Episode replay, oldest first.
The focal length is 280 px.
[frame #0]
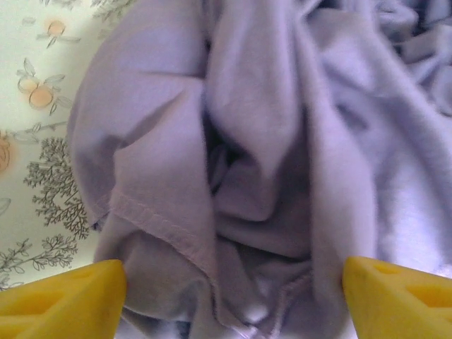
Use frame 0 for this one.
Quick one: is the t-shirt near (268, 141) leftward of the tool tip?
no
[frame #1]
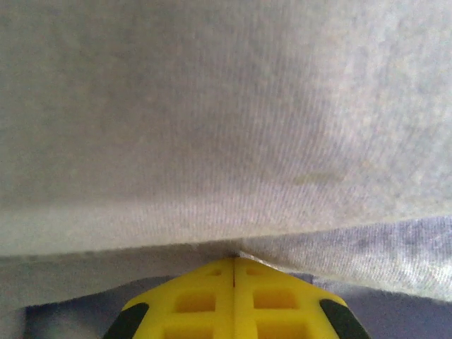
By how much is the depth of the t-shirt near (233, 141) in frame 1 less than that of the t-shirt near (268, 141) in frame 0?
4.9cm
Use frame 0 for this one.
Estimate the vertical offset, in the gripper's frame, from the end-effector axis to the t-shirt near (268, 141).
3.4cm up
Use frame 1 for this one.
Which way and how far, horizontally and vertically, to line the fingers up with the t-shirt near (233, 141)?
0.1cm left, then 5.1cm up
